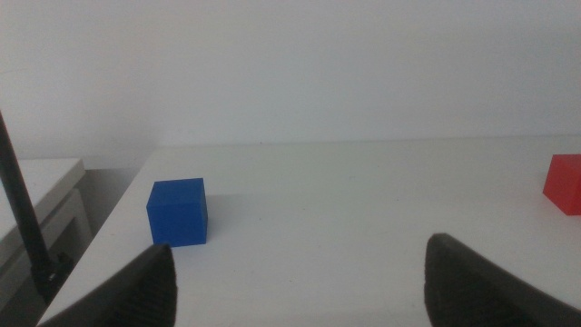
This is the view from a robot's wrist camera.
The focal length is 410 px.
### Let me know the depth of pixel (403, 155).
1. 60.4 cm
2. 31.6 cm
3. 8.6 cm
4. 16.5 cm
1.

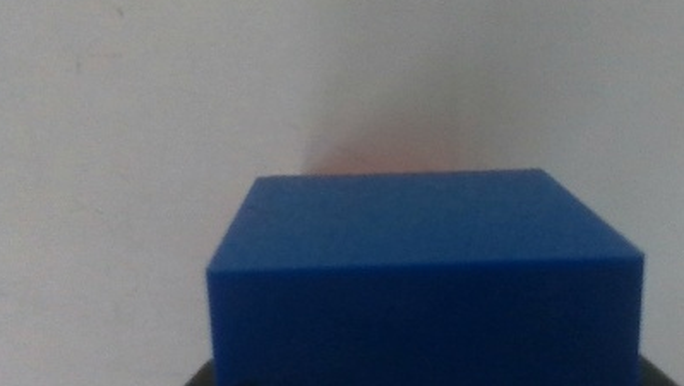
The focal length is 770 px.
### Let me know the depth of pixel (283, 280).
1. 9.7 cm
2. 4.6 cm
1.

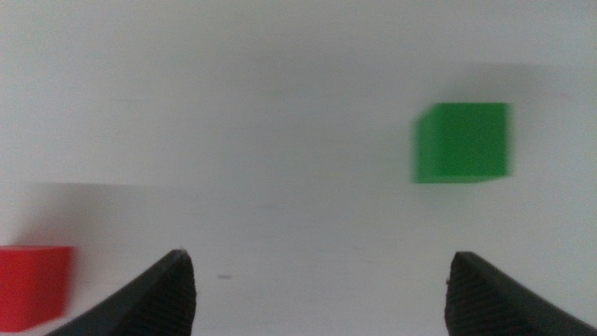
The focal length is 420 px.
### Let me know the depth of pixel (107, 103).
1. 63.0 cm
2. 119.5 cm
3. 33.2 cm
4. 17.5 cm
3.

